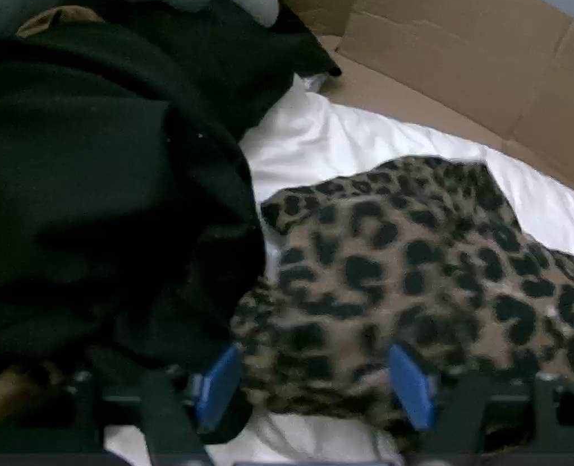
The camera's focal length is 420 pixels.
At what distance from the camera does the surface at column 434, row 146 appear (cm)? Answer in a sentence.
The surface at column 434, row 146 lies at roughly 44.2 centimetres from the camera.
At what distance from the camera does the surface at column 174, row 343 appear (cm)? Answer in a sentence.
The surface at column 174, row 343 lies at roughly 21.8 centimetres from the camera.
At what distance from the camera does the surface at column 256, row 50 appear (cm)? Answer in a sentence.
The surface at column 256, row 50 lies at roughly 36.7 centimetres from the camera.
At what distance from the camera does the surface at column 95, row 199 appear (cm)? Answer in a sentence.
The surface at column 95, row 199 lies at roughly 19.1 centimetres from the camera.
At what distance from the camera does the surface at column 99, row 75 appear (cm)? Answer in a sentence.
The surface at column 99, row 75 lies at roughly 25.5 centimetres from the camera.
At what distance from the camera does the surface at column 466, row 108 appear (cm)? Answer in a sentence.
The surface at column 466, row 108 lies at roughly 54.9 centimetres from the camera.
